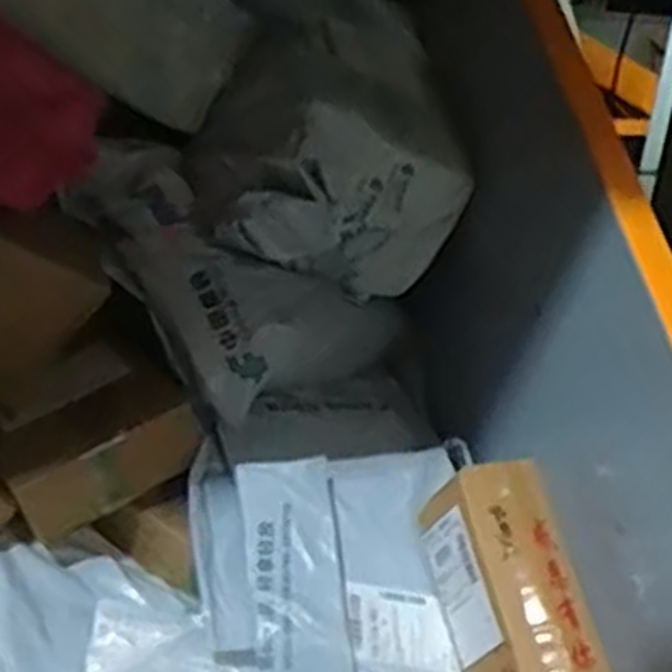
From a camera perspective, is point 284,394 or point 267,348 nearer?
point 267,348

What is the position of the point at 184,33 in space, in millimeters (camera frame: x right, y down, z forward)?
(-131, -265, 987)

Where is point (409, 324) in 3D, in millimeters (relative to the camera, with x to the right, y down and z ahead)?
(78, -10, 1106)

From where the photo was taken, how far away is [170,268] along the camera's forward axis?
3.226 feet

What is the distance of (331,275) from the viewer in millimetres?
1048

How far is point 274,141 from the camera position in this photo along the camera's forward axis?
0.991 meters

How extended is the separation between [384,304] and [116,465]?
31.8 cm

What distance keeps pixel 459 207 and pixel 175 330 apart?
29.2cm

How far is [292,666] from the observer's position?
0.846 metres

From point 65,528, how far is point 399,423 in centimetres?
35.2

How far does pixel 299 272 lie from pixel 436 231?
140mm

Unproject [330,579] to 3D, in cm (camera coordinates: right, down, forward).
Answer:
(-0.4, 21.0, 90.5)

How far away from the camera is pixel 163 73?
100.1cm

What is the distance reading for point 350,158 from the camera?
3.115ft

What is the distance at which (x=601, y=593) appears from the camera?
0.915 meters

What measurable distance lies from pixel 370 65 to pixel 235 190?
6.67 inches

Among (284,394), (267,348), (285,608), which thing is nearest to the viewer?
(285,608)

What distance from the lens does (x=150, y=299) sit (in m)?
0.991

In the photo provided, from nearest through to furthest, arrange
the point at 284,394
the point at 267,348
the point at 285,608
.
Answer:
1. the point at 285,608
2. the point at 267,348
3. the point at 284,394

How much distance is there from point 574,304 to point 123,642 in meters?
0.476

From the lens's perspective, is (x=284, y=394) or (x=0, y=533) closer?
(x=0, y=533)

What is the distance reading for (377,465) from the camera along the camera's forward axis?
3.273ft
